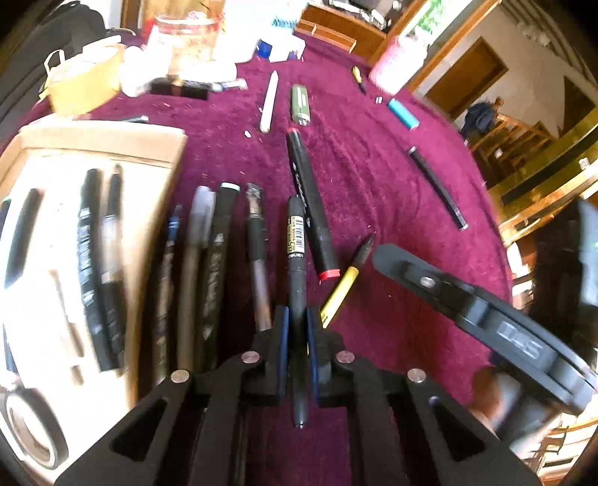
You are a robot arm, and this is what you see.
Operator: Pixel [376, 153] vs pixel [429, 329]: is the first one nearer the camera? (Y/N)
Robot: N
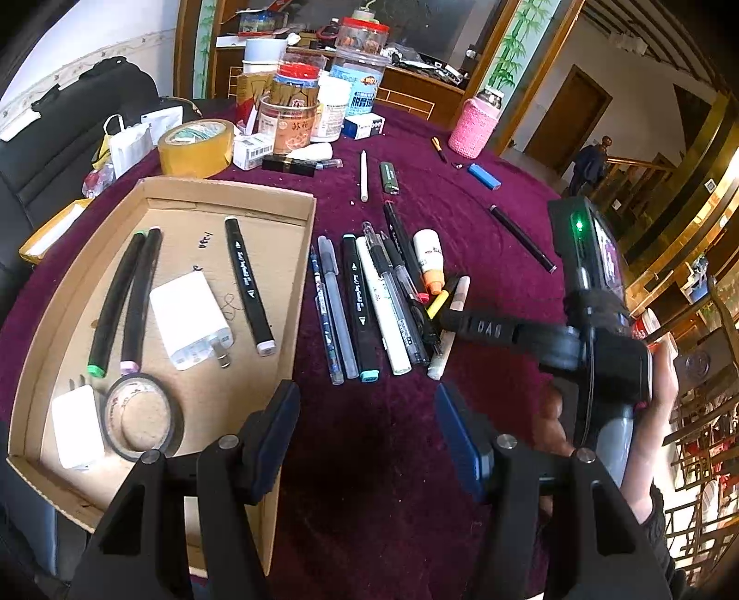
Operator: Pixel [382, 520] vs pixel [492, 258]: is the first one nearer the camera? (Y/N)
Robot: Y
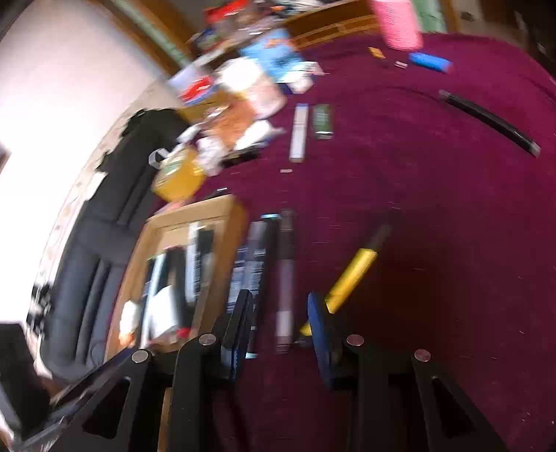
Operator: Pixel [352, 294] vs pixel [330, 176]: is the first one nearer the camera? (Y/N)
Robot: Y
